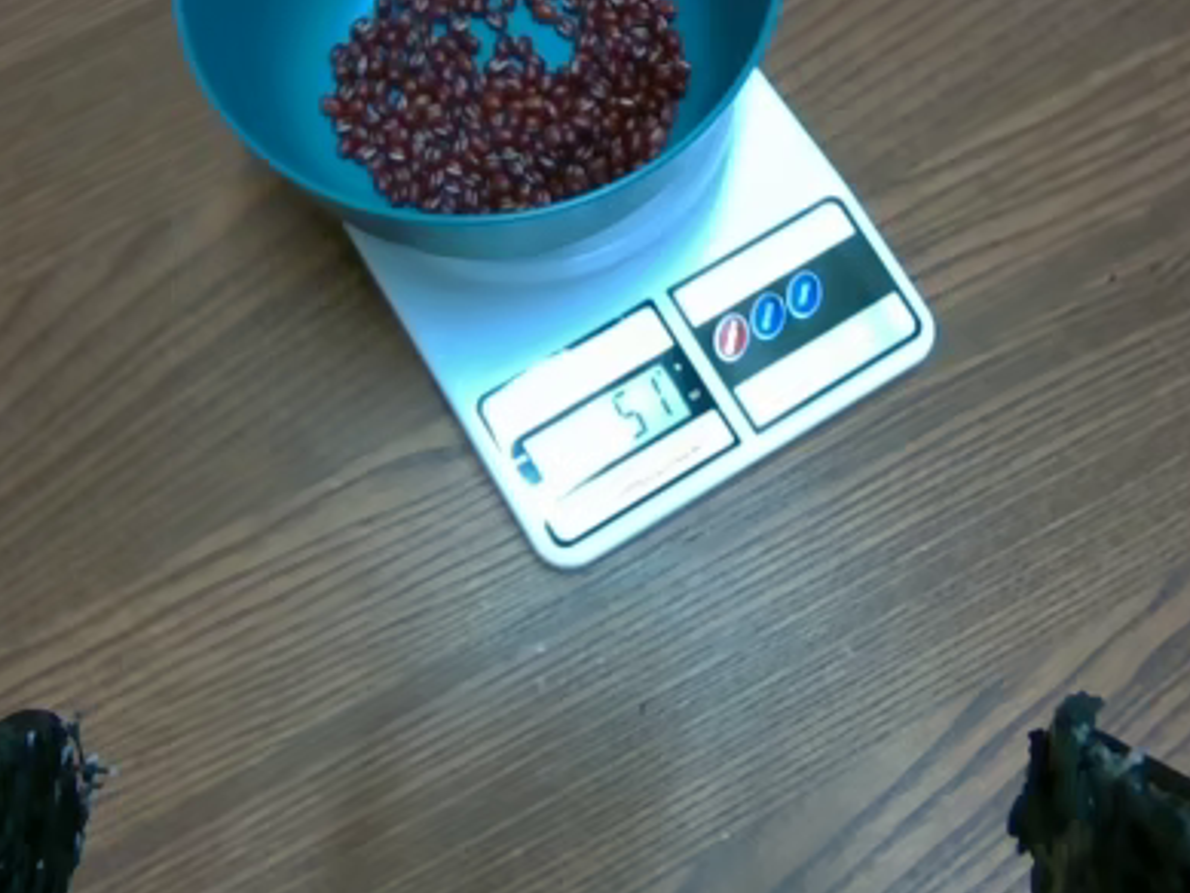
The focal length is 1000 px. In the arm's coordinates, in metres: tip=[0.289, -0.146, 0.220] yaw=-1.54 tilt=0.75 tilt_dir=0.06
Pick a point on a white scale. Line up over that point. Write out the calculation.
White scale: pixel (640, 356)
Going straight down, the gripper lands at: (580, 734)
Offset right in the picture ≈ 0.020 m
Offset up in the picture ≈ 0.118 m
Picture right, in the arm's axes = (cos(yaw), sin(yaw)) = (cos(-1.54), sin(-1.54)) = (0.031, -1.000)
Picture up, in the arm's axes = (-sin(yaw), cos(yaw)) = (1.000, 0.031)
Move = offset right * picture right + offset up * picture up = 0.020 * (0.031, -1.000) + 0.118 * (1.000, 0.031) = (0.119, -0.016) m
New position = tip + move = (0.289, -0.146) + (0.119, -0.016) = (0.408, -0.162) m
Distance to move = sqrt(0.119^2 + (-0.016)^2) = 0.120 m
Lined up already (within 0.02 m)? 0.120 >= 0.02, so no
